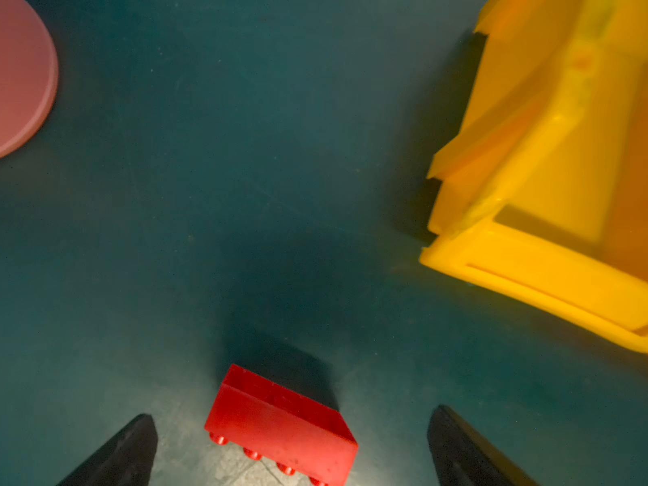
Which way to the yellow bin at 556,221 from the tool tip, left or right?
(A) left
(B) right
(B)
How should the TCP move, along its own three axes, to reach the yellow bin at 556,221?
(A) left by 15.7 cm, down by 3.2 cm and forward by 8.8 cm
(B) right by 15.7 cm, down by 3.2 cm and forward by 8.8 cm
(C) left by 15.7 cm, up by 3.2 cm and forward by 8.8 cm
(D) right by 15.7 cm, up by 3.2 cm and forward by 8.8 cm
(D)
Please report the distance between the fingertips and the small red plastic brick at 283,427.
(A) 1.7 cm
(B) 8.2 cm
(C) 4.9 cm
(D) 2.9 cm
(D)
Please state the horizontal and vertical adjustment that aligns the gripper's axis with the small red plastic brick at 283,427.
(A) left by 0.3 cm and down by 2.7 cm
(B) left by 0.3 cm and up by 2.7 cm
(A)
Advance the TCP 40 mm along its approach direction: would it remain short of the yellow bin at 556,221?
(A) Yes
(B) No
(A)
